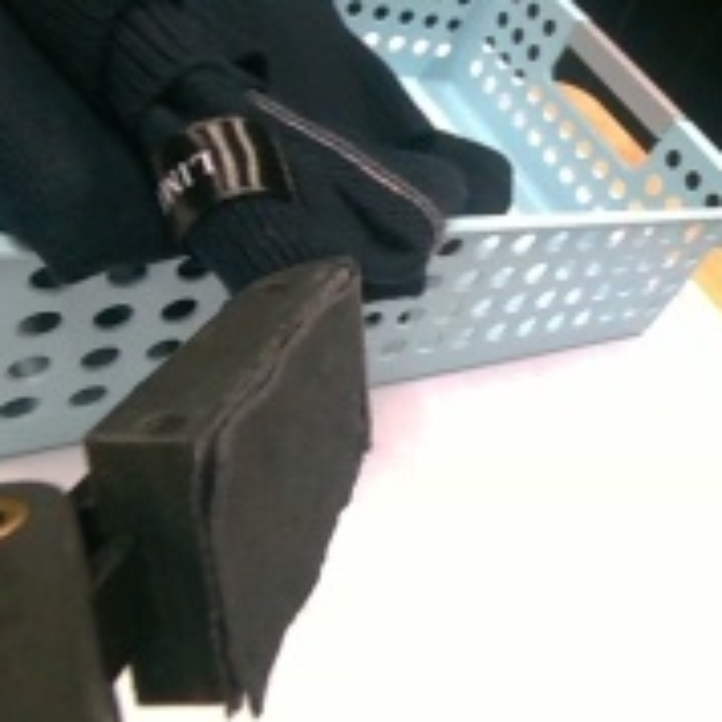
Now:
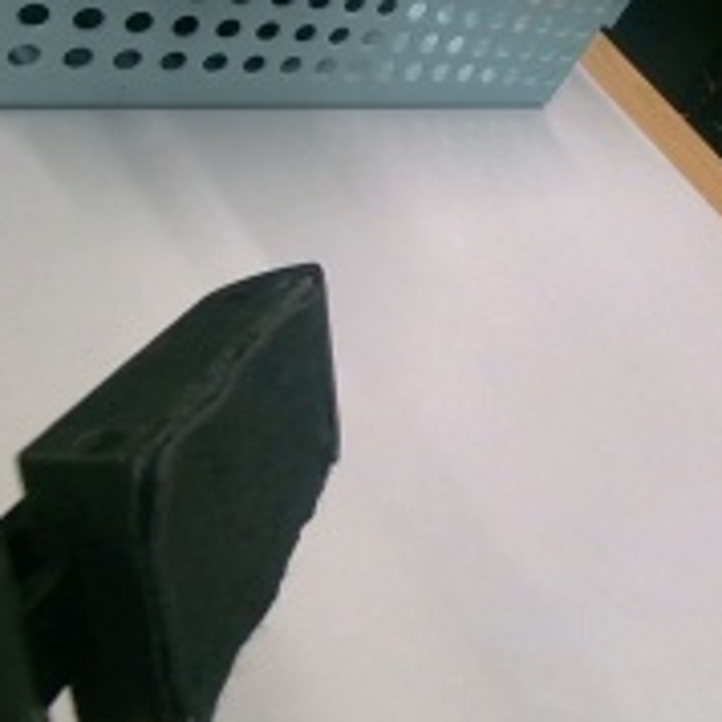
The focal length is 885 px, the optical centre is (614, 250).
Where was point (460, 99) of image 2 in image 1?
[548, 346]
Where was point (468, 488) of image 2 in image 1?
out of view
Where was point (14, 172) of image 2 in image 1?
out of view
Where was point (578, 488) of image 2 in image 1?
out of view
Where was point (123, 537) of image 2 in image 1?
on the gripper
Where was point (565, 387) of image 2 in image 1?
out of view
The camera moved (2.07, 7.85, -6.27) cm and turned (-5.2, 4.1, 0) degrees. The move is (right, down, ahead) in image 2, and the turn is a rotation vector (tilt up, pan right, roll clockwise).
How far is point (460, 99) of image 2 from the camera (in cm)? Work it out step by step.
Same point in image 1: (548, 346)
Lens distortion: small
Corrected for the turn = (548, 346) rotated by (5.2, -4.1, 0) degrees = (484, 266)
Parallax in y = 266 - 99 = 167 px
Pixels from centre = 266 - 250 = 16 px
Depth = (focal length * move down - pixels from centre * move ahead) / parallax = (885 * 7.85 - 16 * (-6.27)) / 167 = (6947.25 - (-100.32)) / 167 = 7047.57 / 167 = 42.2 cm
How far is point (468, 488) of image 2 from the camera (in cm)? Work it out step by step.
Same point in image 1: out of view, so can't triangulate
Depth by eye ~ 27.1 cm
